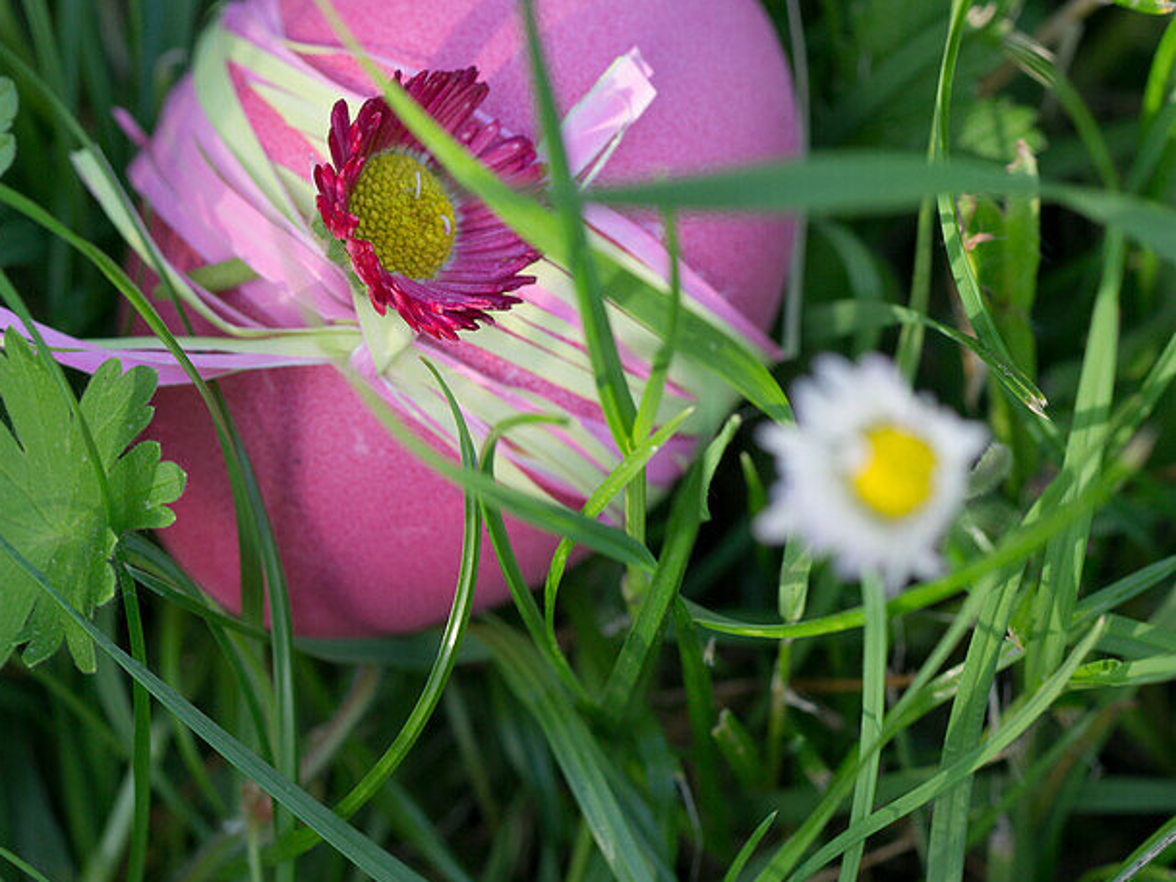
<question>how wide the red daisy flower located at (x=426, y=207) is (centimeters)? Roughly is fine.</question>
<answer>2 centimetres</answer>
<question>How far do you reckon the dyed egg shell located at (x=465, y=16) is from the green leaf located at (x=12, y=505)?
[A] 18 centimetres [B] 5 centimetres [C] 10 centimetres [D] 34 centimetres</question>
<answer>B</answer>
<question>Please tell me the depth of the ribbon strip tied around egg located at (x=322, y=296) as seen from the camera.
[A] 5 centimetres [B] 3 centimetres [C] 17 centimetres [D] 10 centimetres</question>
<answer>C</answer>
